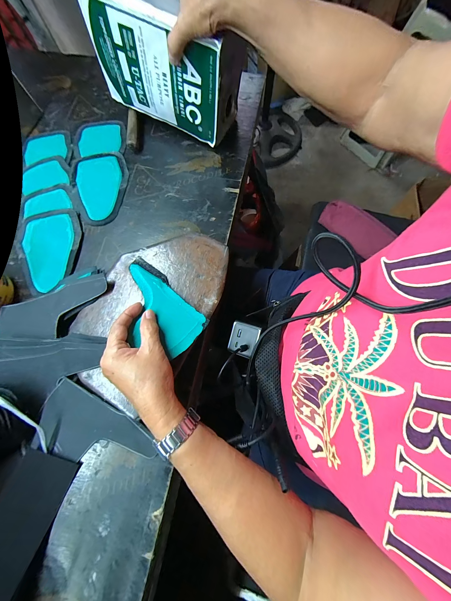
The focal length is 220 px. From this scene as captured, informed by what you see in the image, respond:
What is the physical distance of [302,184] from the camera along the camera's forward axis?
1.346 meters

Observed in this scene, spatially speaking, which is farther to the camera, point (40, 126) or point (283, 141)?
point (283, 141)

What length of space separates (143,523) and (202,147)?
596mm

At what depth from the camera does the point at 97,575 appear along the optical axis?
246mm

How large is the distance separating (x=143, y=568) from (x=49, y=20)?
2241 millimetres

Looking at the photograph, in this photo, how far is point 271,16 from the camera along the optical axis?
0.250 m

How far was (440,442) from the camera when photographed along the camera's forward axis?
0.402 ft

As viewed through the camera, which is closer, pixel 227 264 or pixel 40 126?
pixel 227 264

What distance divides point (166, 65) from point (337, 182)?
127.4cm

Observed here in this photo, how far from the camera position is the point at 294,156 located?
136.6 cm

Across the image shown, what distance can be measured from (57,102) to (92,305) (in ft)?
1.685

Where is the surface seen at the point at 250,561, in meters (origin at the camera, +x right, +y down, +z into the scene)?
(0.023, 0.246, 0.207)

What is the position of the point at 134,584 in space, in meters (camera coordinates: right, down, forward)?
(-0.101, 0.315, 0.244)

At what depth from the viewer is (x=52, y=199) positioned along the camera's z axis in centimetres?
40.1

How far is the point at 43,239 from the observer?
0.371 m

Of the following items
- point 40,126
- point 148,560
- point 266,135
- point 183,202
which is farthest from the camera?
point 266,135

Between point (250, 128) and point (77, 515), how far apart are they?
68.4cm

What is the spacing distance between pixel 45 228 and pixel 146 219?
17.0 centimetres

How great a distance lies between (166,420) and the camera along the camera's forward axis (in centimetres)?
22.7

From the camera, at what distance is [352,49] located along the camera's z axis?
23.9 centimetres

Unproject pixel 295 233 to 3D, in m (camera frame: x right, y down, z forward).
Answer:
(0.375, -0.357, 1.179)

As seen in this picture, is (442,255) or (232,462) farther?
(232,462)

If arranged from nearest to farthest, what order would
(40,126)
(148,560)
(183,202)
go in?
1. (148,560)
2. (183,202)
3. (40,126)
